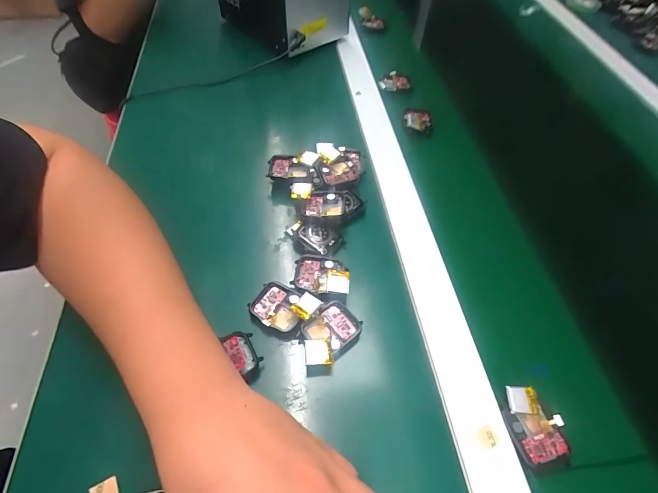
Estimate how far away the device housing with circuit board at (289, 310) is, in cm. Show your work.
Opposite edges: (265, 284), (309, 318)
Actual span ≈ 4.6 cm
Span in pixels = √((309 − 265)² + (318 − 284)²) = 56 px
Focal length ≈ 360 px
Distance = focal length × actual span ÷ span in pixels = 360 × 4.6 ÷ 56 = 29.6 cm
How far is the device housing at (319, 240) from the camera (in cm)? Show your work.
Opposite edges: (286, 232), (345, 242)
Actual span ≈ 5.6 cm
Span in pixels = √((345 − 286)² + (242 − 232)²) = 60 px
Distance = focal length × actual span ÷ span in pixels = 360 × 5.6 ÷ 60 = 33.6 cm
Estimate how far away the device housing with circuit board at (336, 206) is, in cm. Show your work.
Opposite edges: (301, 205), (364, 204)
Actual span ≈ 6.3 cm
Span in pixels = √((364 − 301)² + (205 − 204)²) = 63 px
Distance = focal length × actual span ÷ span in pixels = 360 × 6.3 ÷ 63 = 36.0 cm
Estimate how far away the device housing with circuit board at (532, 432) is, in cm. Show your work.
Opposite edges: (516, 386), (550, 464)
Actual span ≈ 6.2 cm
Span in pixels = √((550 − 516)² + (464 − 386)²) = 85 px
Distance = focal length × actual span ÷ span in pixels = 360 × 6.2 ÷ 85 = 26.3 cm
